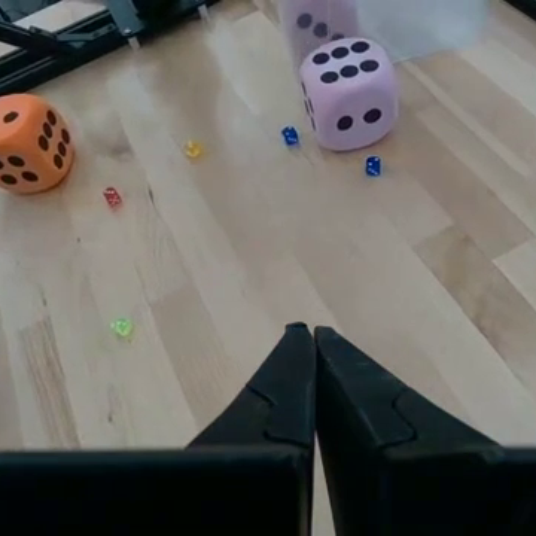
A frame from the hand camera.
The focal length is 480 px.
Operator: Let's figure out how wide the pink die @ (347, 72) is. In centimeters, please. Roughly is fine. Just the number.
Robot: 9
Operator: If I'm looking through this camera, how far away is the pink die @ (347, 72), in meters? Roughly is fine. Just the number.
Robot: 0.45
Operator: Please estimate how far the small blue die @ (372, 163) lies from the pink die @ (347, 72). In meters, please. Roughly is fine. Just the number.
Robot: 0.09
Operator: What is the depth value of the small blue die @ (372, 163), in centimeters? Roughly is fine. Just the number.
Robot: 47
